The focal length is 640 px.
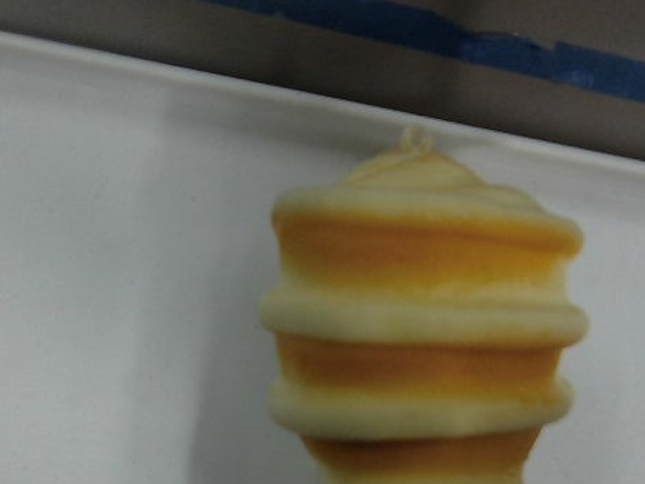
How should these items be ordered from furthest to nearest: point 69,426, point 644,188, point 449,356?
point 69,426 → point 644,188 → point 449,356

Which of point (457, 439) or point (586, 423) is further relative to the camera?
point (586, 423)

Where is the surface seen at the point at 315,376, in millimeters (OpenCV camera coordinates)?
(-1, 23, 109)

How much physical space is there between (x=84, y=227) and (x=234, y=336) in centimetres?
5.1

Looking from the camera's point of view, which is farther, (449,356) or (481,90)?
(481,90)

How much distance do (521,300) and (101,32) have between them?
0.423 ft

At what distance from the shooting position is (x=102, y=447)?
197 mm

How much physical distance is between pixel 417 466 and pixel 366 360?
2.0 cm

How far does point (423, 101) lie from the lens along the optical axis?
0.169 metres

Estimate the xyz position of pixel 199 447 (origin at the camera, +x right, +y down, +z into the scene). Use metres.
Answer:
(-0.037, 0.062, 0.194)

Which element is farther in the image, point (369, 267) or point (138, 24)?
point (138, 24)

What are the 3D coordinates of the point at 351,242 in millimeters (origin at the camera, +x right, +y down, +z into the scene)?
(5, 0, 107)

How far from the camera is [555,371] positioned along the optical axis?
0.113 meters

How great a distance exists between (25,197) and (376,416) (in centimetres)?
12.6

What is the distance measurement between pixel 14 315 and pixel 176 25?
0.094 m

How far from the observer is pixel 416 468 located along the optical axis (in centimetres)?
10.7

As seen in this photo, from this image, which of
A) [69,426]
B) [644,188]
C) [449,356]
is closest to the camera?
[449,356]

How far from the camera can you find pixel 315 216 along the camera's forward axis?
0.110 meters

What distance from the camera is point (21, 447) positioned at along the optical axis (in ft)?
0.653

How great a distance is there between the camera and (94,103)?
175 millimetres

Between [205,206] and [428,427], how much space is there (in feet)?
0.323

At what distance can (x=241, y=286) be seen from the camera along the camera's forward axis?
0.183 metres

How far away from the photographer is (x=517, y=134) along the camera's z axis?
6.66 inches
